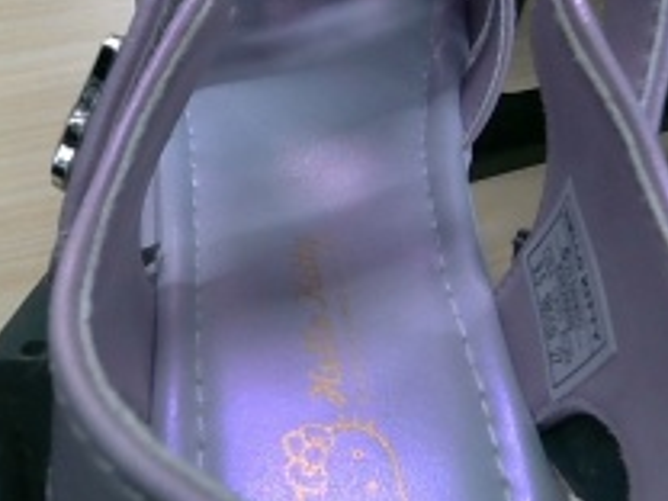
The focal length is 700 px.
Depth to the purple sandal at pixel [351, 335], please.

about 0.086 m

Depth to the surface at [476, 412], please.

about 0.081 m

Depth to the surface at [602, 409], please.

about 0.073 m

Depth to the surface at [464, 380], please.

about 0.084 m

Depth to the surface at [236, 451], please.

about 0.074 m

